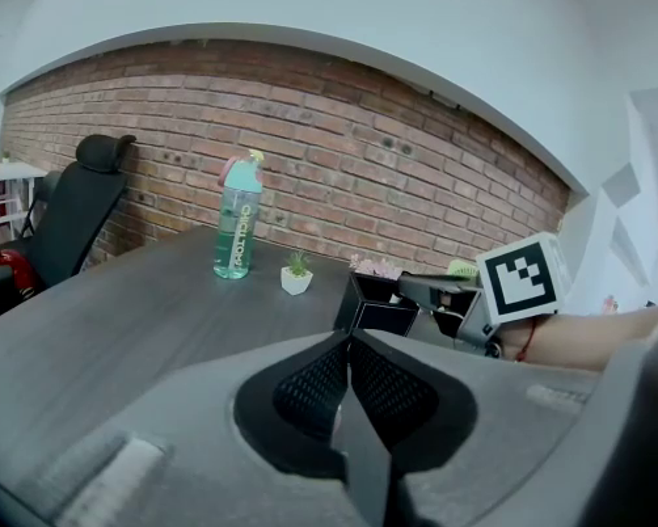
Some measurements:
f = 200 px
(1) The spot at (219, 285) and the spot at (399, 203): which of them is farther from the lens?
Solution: The spot at (399, 203)
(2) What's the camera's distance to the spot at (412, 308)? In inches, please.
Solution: 10.4 inches
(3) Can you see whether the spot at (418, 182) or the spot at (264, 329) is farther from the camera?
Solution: The spot at (418, 182)
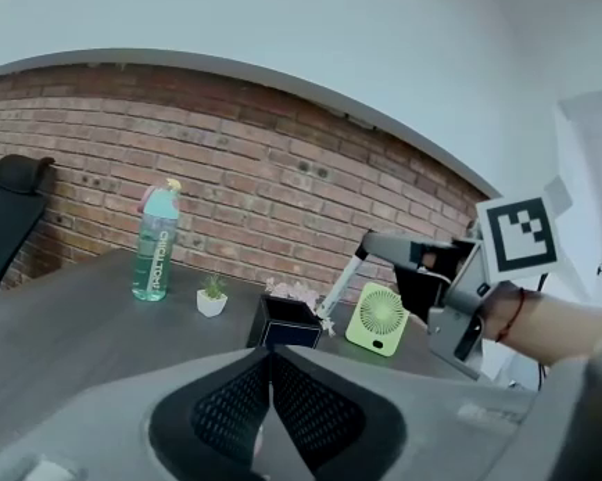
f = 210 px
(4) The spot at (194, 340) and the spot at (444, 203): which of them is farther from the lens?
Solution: The spot at (444, 203)
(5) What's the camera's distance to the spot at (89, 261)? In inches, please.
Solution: 16.8 inches
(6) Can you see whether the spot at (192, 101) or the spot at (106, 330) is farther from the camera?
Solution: The spot at (192, 101)
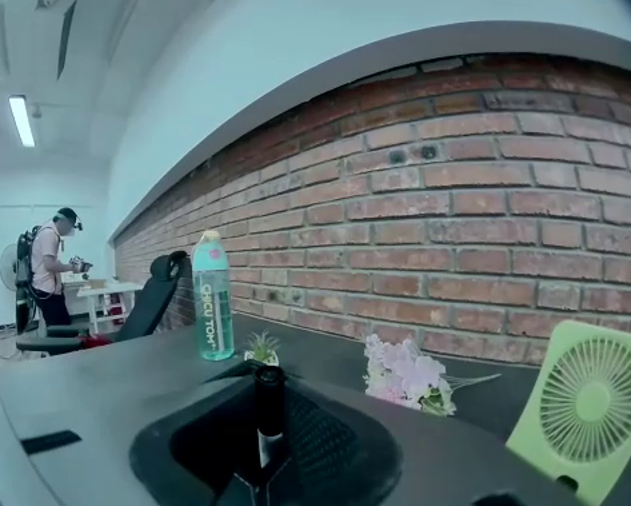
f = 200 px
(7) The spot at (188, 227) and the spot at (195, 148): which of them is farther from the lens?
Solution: The spot at (188, 227)
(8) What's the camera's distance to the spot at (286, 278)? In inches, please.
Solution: 24.7 inches
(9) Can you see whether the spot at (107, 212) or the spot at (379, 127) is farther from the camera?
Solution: The spot at (107, 212)
